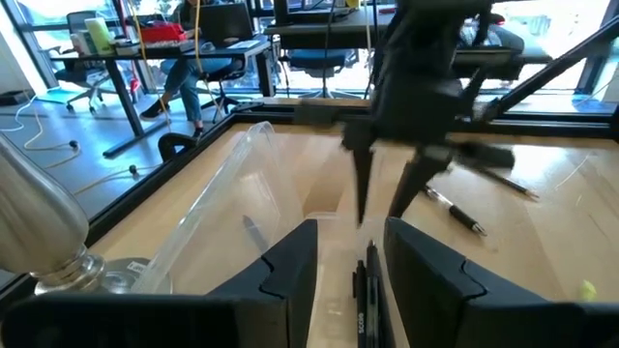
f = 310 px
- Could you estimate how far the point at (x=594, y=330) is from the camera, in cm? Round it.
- Looks like 3 cm.
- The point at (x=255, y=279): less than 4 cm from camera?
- no
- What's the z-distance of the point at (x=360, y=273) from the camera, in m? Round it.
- The depth is 0.32 m.
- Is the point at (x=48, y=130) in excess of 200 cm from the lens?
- yes
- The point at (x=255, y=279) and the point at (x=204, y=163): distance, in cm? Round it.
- Around 53 cm, point to point.
